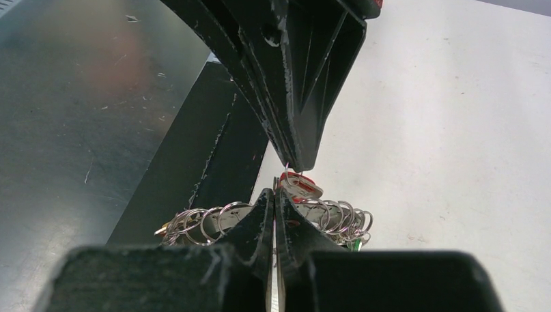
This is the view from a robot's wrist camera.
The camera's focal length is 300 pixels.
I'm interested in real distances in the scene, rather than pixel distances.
Please give distance of pixel (122, 125) from pixel (6, 159). A rough figure will do. Don't use digits.
=> thirteen centimetres
Estimate how far pixel (70, 227) lies from pixel (518, 280) in the physical scene. A rough figure will do. Don't use digits.
=> forty-nine centimetres
Which of these is closer to the viewer: pixel (6, 159) or pixel (102, 31)?
=> pixel (6, 159)
Distance between pixel (343, 132) and pixel (384, 106) please
A rough figure will do. Don't use digits.
=> eight centimetres
